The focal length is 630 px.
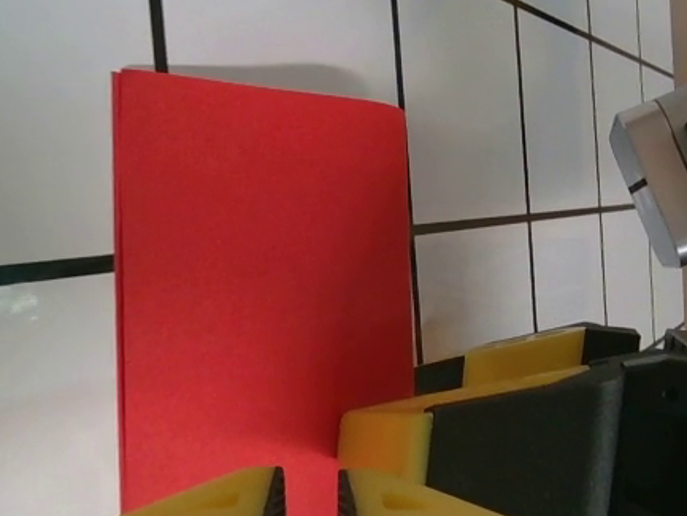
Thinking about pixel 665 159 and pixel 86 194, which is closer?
pixel 86 194

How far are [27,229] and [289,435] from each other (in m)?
0.089

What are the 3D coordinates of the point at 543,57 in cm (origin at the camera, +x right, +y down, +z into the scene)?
(9.9, -10.0, 32.1)

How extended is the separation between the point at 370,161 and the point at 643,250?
1.025 ft

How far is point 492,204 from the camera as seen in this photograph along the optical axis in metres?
0.273

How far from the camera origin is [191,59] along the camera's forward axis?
0.153m

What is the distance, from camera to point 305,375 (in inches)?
6.99

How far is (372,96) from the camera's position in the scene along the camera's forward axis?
210 millimetres

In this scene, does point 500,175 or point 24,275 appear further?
point 500,175

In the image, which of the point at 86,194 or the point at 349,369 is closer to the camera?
the point at 86,194

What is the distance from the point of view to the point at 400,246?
21.5 centimetres

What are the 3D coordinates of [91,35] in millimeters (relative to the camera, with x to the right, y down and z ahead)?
(-55, -48, 133)

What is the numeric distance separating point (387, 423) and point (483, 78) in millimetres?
176

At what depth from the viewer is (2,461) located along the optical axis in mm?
116

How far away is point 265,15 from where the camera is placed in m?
0.173

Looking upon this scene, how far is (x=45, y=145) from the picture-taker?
12.4cm

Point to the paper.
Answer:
[259, 280]

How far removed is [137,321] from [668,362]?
11.0 centimetres
